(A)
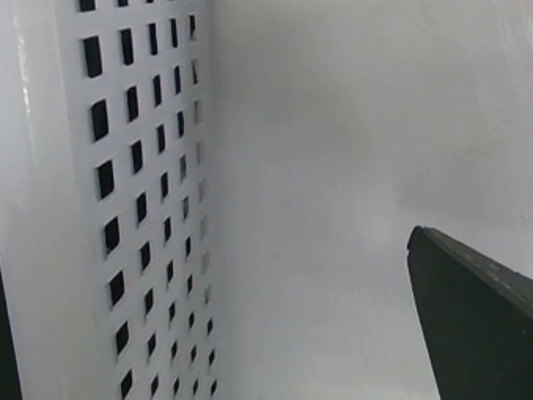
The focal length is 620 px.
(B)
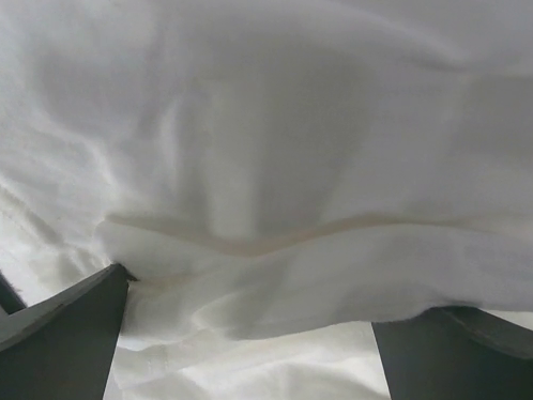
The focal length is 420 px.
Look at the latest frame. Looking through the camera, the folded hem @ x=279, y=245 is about 13 cm away.
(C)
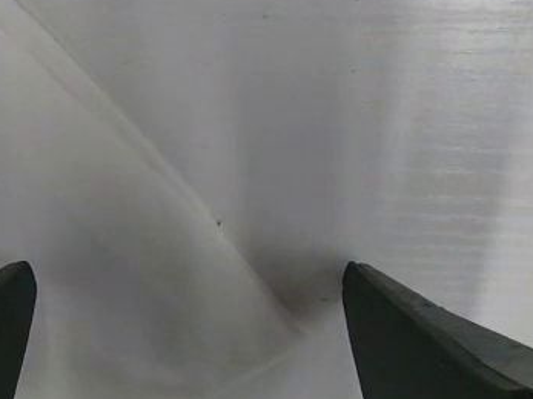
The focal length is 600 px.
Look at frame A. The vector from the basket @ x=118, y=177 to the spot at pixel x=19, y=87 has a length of 4 cm.
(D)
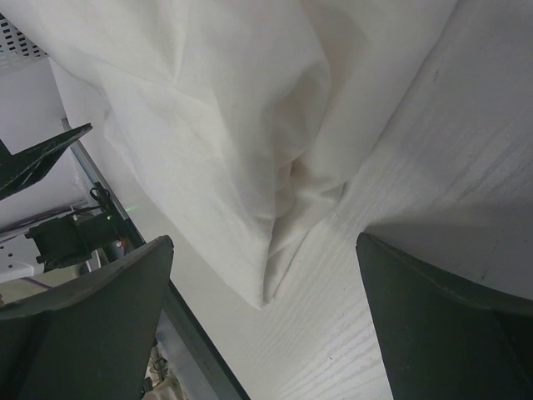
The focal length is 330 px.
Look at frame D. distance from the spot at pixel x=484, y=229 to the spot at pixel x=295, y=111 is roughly 8 cm
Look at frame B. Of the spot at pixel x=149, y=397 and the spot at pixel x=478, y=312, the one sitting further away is the spot at pixel x=149, y=397.
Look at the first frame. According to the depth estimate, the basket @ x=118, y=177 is 11 cm from the camera.
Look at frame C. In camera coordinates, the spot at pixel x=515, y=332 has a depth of 16 cm.
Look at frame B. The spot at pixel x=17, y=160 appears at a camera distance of 13 cm.
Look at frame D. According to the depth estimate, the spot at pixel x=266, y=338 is 29 cm from the camera.
